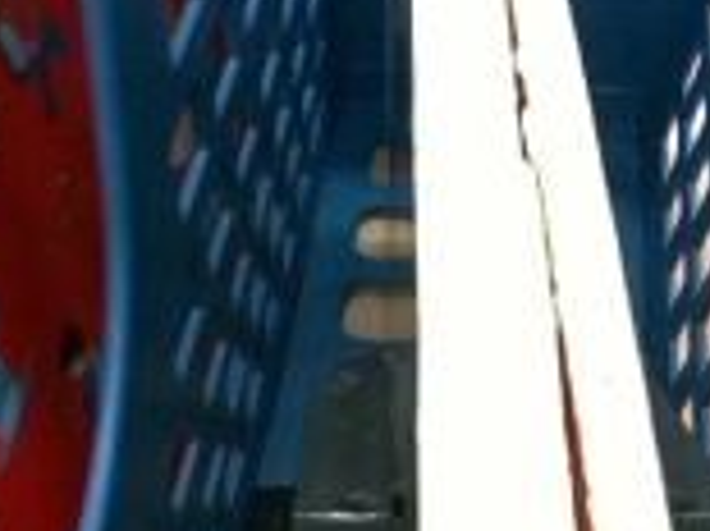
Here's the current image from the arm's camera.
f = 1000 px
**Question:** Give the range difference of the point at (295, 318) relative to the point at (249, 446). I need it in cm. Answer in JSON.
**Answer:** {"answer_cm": 4.1}

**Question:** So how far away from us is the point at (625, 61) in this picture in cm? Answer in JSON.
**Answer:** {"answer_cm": 23.8}

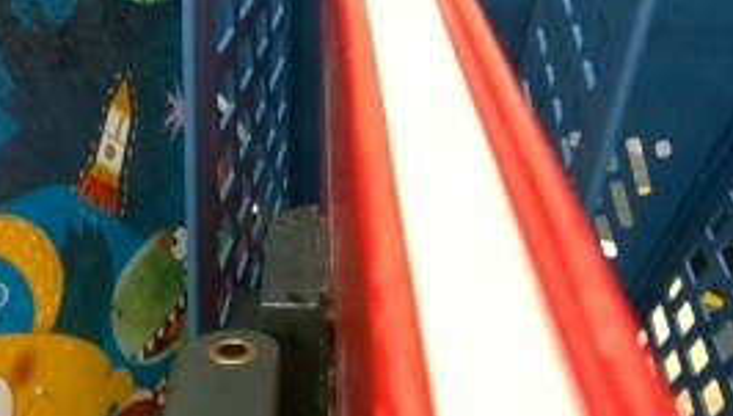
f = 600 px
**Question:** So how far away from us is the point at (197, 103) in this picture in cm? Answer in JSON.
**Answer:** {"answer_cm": 12.3}

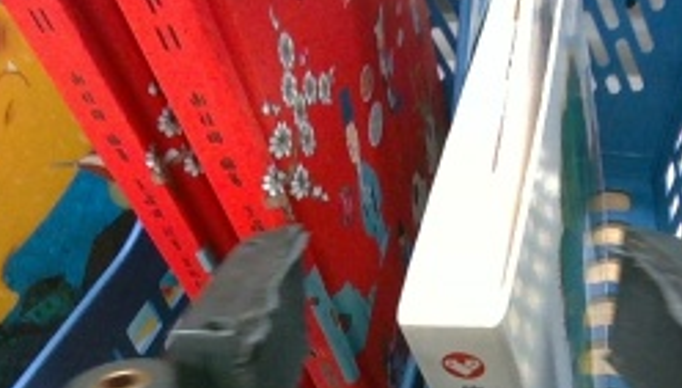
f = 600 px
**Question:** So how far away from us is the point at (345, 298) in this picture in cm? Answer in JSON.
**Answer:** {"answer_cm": 13.7}

